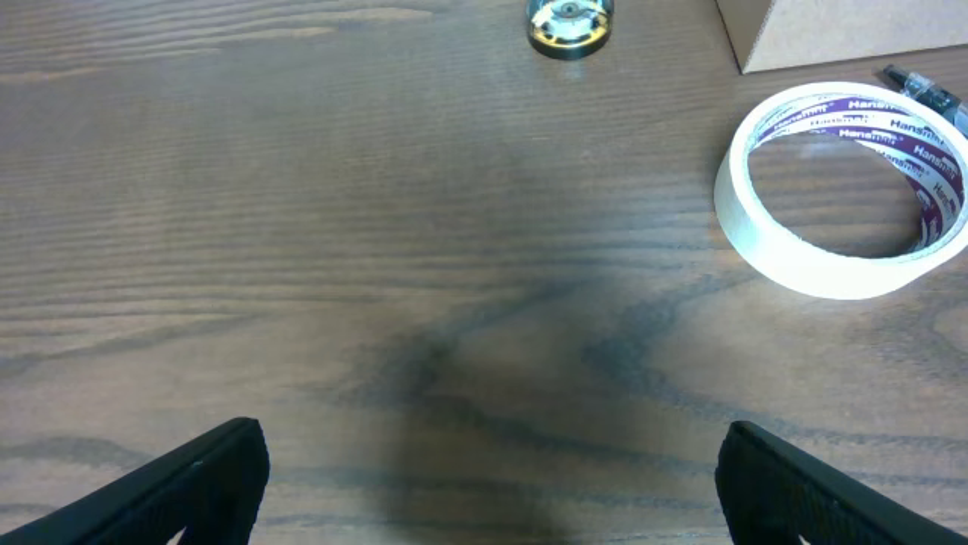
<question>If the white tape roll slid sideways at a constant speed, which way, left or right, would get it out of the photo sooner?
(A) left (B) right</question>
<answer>B</answer>
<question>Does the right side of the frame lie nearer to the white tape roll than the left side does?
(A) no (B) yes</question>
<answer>B</answer>
